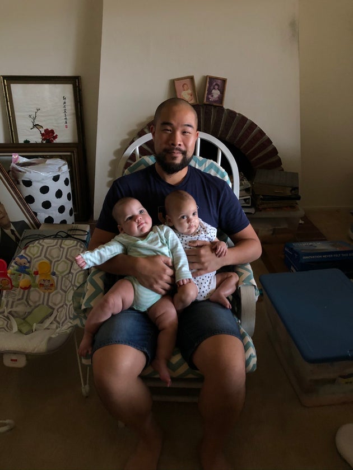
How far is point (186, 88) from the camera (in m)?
2.457
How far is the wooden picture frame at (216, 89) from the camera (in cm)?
247.7
